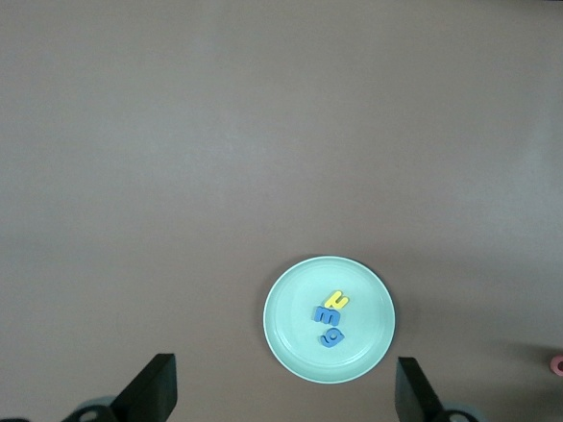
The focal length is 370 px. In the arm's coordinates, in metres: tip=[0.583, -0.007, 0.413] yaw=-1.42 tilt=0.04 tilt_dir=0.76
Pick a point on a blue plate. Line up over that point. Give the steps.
Blue plate: at (323, 356)
Going straight down, the gripper lands at: (310, 261)
Error right in the picture ≈ 0.018 m
Error up in the picture ≈ -0.154 m
Picture right, in the arm's axes = (cos(yaw), sin(yaw)) = (cos(-1.42), sin(-1.42)) = (0.150, -0.989)
Picture up, in the arm's axes = (-sin(yaw), cos(yaw)) = (0.989, 0.150)
Move = error right × picture right + error up × picture up = 0.018 × (0.150, -0.989) + (-0.154) × (0.989, 0.150) = (-0.150, -0.041) m
Target = tip + move = (0.583, -0.007) + (-0.150, -0.041) = (0.433, -0.048) m
Distance to move = √((-0.150)² + (-0.041)²) = 0.156 m
Lined up already (within 0.02 m)? 0.156 ≥ 0.02, so no
